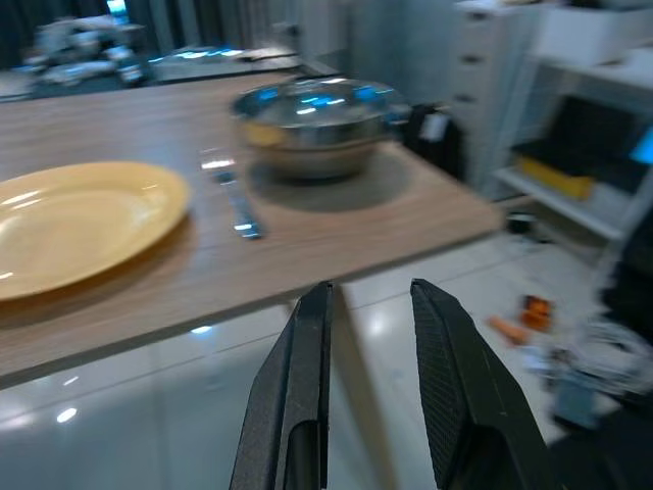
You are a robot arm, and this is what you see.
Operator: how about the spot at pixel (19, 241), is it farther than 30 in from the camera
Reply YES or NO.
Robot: NO
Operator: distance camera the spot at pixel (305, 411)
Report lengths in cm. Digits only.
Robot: 6.7
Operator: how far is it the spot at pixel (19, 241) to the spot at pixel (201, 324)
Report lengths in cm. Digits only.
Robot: 16.6
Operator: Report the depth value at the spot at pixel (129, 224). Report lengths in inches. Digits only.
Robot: 13.1
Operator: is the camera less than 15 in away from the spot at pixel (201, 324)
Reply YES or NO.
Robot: YES
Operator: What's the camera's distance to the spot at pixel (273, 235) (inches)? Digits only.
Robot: 13.3
